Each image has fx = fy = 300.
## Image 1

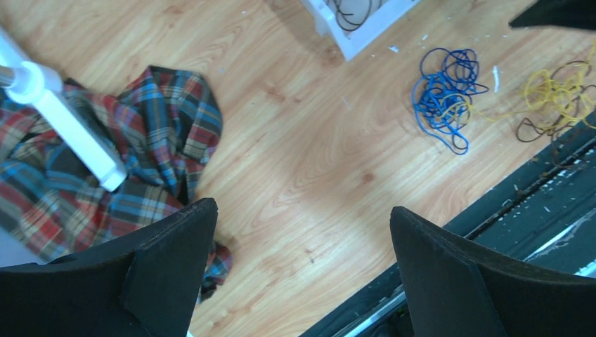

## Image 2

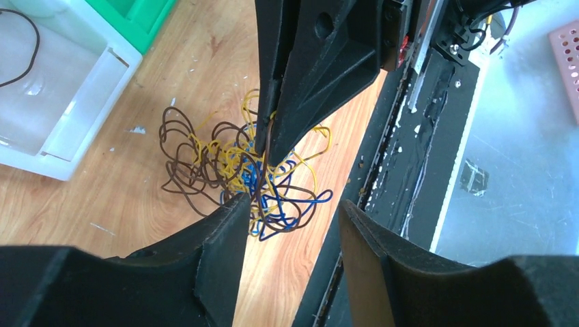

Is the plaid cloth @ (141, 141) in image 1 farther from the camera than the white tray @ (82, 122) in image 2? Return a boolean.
True

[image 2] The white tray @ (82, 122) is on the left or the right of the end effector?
Left.

